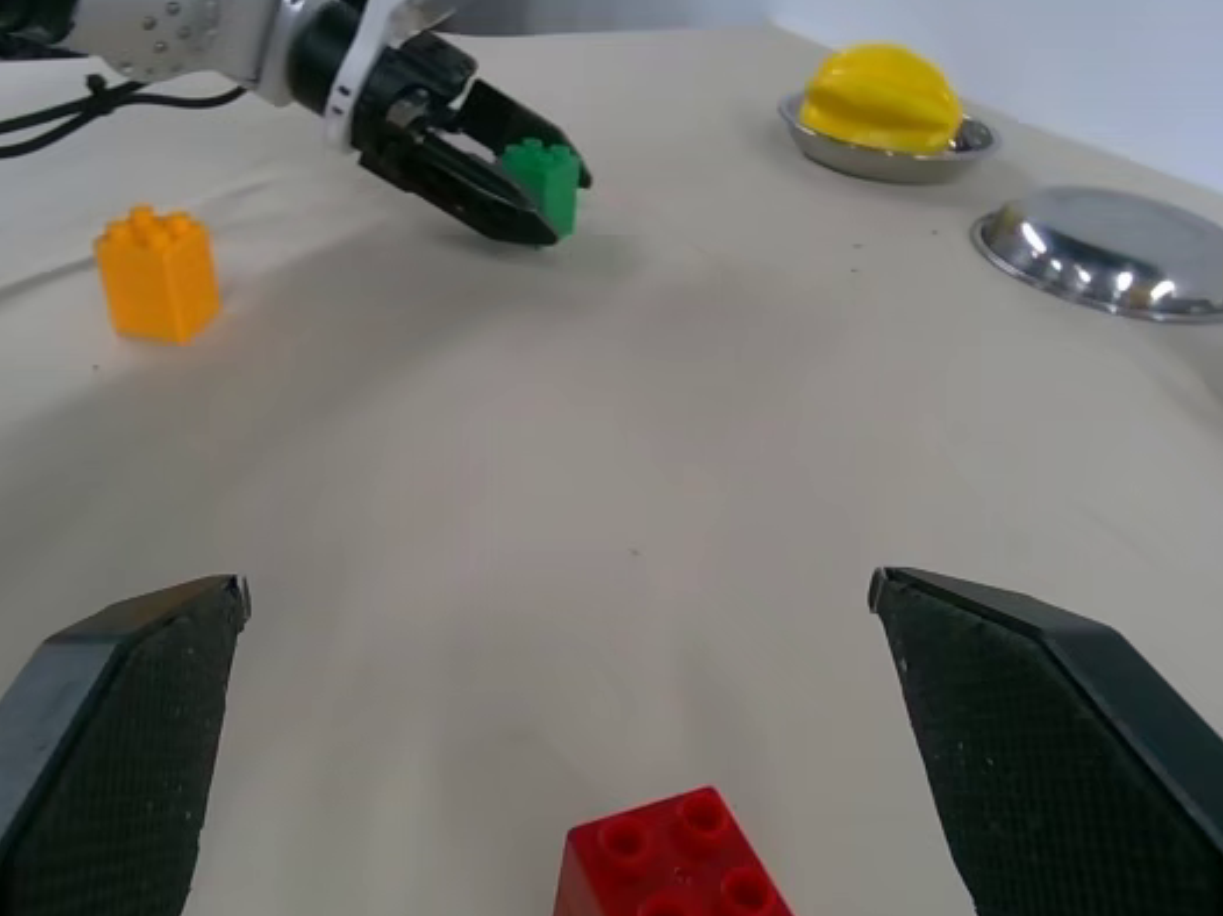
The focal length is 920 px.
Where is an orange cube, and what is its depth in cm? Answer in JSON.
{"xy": [154, 259], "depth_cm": 32.8}
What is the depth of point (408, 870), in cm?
19.5
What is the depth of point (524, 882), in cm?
19.4
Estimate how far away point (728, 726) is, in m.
0.227
